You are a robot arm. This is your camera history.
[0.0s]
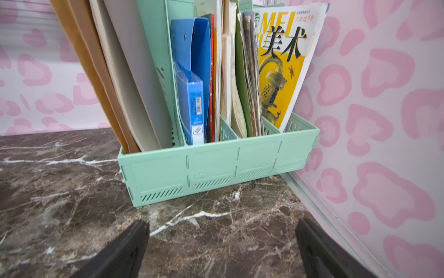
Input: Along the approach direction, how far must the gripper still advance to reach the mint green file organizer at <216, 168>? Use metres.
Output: 0.139 meters
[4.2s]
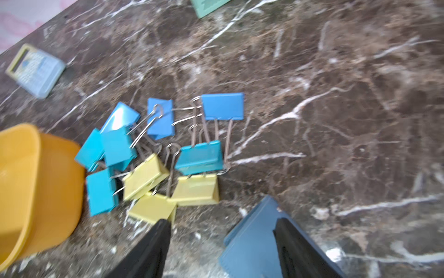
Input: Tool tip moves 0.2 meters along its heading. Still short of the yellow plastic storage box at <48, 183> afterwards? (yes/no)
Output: No
